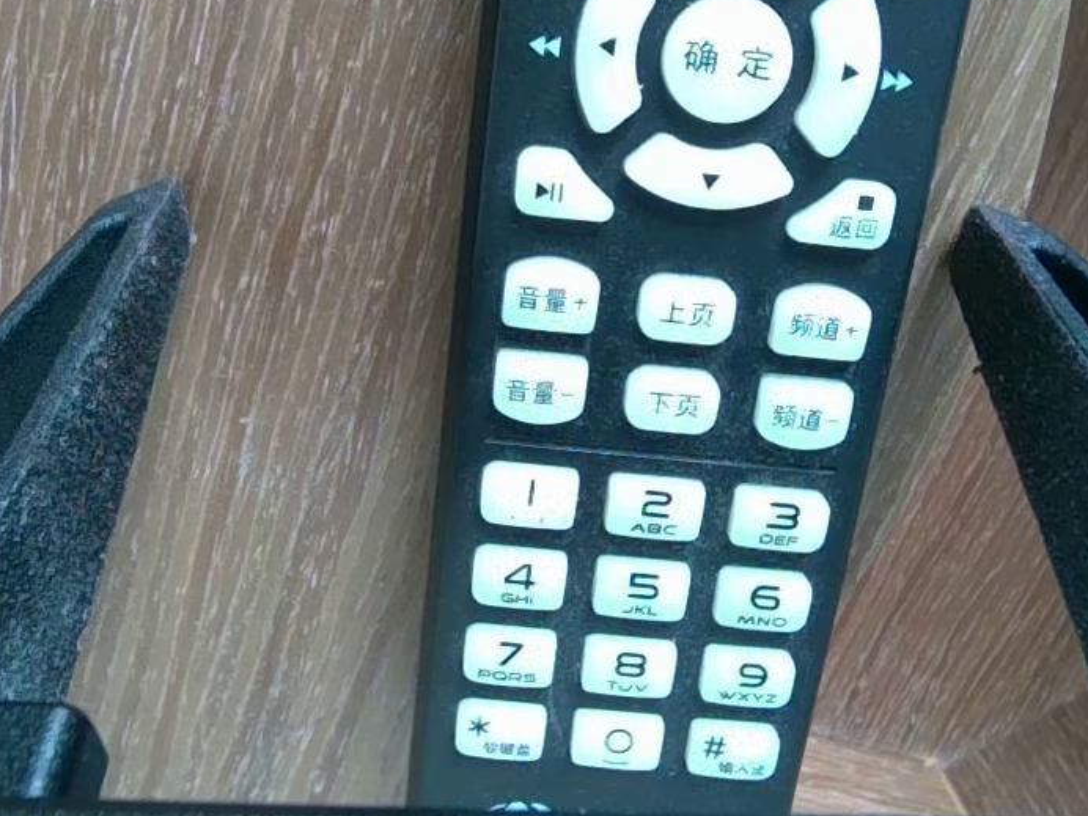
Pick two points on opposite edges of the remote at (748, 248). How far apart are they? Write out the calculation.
Real size ≈ 4.9 cm
Edge pixels: (464, 221), (910, 264)
Size in pixels = √((910 − 464)² + (264 − 221)²) = 448 px
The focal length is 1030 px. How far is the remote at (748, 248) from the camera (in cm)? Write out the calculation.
Depth = focal length × real size ÷ size in pixels = 1030 × 4.9 ÷ 448 = 11.3 cm
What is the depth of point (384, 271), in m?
0.136
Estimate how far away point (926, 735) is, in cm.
28.6
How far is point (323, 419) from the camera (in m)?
0.143
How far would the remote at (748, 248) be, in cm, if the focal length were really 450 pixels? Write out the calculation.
Depth = focal length × real size ÷ size in pixels = 450 × 4.9 ÷ 448 = 4.9 cm
